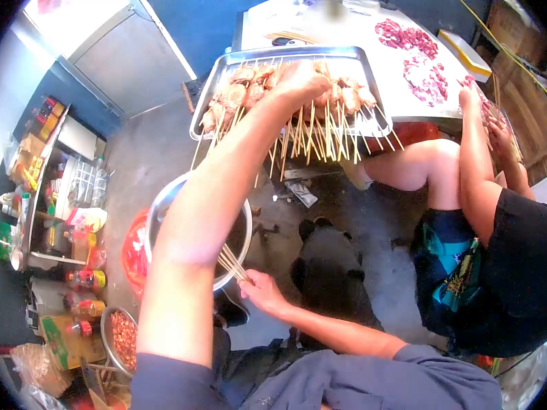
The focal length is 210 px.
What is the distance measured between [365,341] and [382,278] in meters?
0.544

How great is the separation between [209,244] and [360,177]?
0.654 m

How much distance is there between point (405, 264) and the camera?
0.698m

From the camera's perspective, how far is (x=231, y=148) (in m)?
0.198

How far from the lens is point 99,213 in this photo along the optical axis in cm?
101.1

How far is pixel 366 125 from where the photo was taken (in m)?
0.361

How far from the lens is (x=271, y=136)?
0.234 m

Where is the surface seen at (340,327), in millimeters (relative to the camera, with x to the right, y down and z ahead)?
(127, 230, 332)

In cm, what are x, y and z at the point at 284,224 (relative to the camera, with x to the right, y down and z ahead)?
(4.5, 8.1, 87.8)

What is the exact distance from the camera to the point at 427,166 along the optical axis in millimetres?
361

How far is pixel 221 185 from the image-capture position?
19.4cm

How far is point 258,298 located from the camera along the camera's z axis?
0.380 metres

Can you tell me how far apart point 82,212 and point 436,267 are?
65.09 inches

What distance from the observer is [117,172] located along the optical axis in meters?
1.164

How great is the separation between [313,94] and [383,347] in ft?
1.424

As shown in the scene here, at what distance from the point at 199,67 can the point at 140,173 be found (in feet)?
2.593

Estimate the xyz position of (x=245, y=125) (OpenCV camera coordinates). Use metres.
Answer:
(-0.030, -0.085, 0.211)
